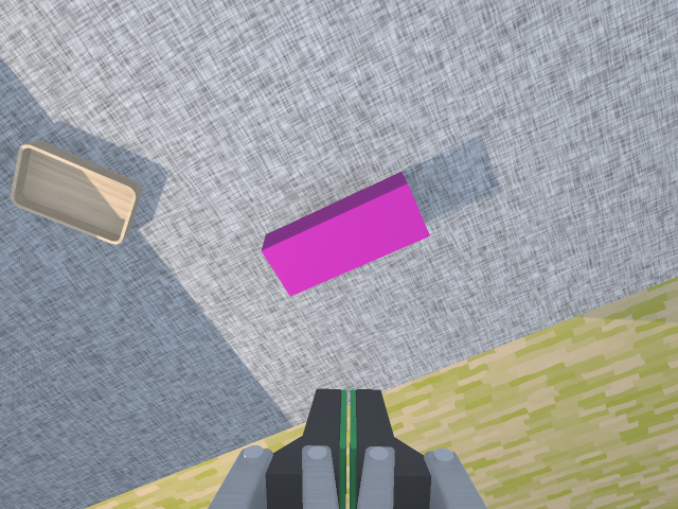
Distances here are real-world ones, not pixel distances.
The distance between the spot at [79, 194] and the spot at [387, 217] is 8.7 in.
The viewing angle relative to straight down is 27°.
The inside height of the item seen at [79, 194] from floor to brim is 0.4 in.
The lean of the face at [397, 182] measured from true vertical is 1°.
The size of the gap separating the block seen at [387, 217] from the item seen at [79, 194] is 3.7 in.
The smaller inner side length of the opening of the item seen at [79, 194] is 1.7 in.
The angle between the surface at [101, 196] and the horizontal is 0°.
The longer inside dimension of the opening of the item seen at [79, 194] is 2.9 in.
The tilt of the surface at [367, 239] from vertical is 90°.
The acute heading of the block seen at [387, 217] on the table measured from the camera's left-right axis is 26°.
